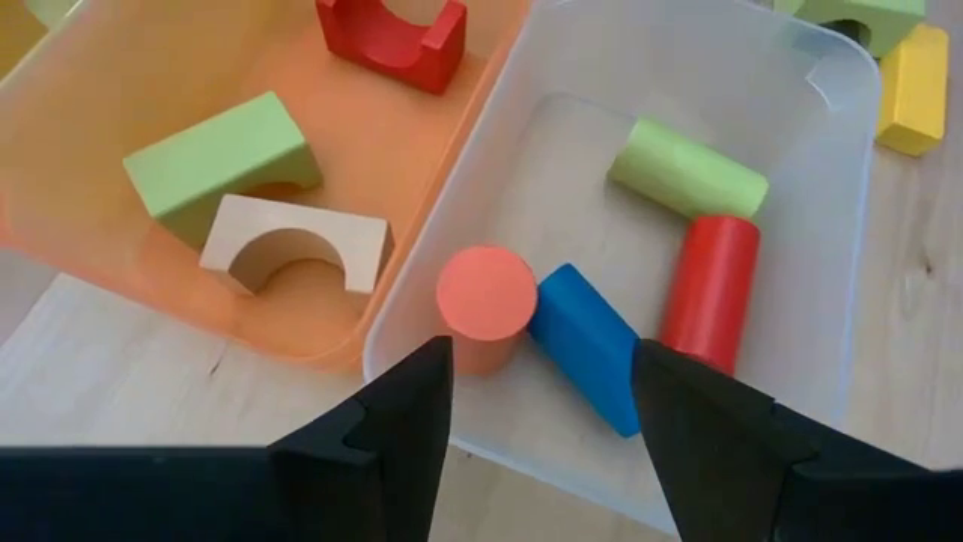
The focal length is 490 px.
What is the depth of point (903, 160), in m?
0.245
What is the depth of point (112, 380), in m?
0.178
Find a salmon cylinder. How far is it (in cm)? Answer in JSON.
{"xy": [486, 294], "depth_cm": 13.8}
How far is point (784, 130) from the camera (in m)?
0.206
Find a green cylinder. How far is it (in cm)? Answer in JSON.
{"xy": [688, 169], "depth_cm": 20.6}
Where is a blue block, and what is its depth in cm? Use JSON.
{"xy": [590, 347], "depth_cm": 17.0}
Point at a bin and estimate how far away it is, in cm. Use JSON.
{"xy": [843, 91], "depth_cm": 17.9}
